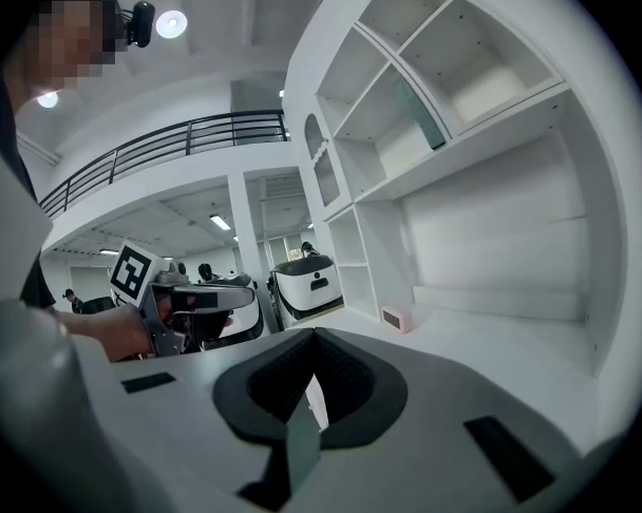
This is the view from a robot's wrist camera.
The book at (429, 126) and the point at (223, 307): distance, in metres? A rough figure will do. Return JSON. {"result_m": 0.53}
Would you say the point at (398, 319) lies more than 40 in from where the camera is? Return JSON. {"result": false}
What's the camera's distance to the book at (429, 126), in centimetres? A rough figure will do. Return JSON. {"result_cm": 27}
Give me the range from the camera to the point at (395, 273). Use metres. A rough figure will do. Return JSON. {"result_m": 0.67}
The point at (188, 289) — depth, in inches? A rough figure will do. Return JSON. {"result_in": 6}
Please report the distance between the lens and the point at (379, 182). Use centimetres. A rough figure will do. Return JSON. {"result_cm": 68}
